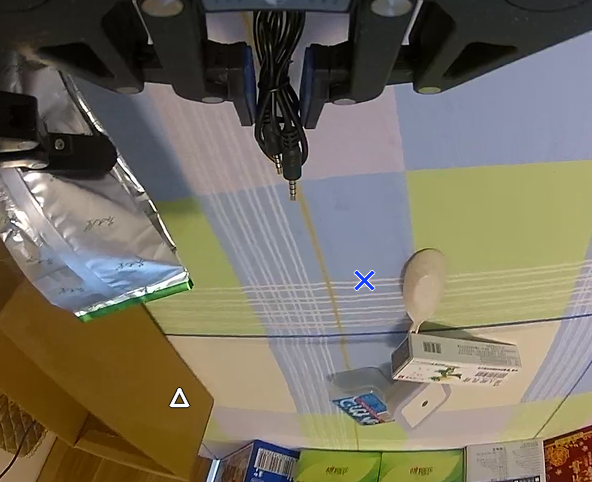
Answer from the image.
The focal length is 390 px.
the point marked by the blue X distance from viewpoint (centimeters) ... 30.4
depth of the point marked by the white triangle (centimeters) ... 42.2
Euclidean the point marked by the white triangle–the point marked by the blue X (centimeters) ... 27.1
